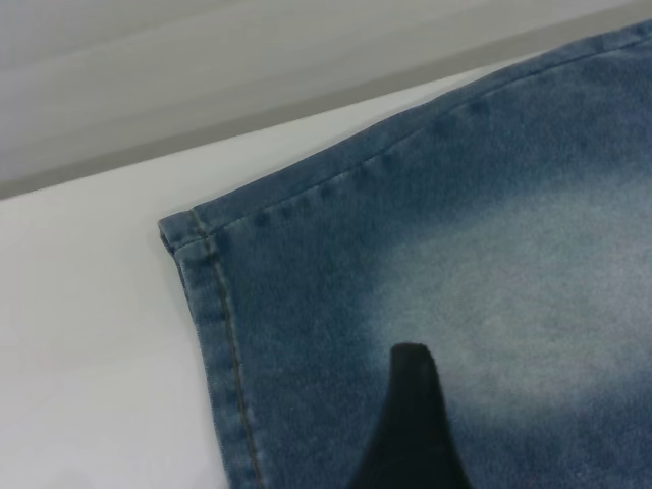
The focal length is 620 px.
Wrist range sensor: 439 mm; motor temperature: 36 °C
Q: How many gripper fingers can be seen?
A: One
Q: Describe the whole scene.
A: A piece of blue denim clothing, probably a pair of jeans, lies on a plain white surface, with stitched hems along its top and left edges and a faded patch on the right. A dark, blurry gripper finger reaches up over it from the bottom, and a pale grey area runs across the top of the view.
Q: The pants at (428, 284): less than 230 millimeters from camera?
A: No.
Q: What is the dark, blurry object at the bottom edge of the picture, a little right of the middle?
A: It looks like a dark finger of the gripper.
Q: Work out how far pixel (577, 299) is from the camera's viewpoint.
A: 291 millimeters.
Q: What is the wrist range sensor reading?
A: 439 mm
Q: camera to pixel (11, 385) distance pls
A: 297 millimeters.
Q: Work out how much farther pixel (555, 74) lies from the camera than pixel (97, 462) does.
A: 43 millimeters.
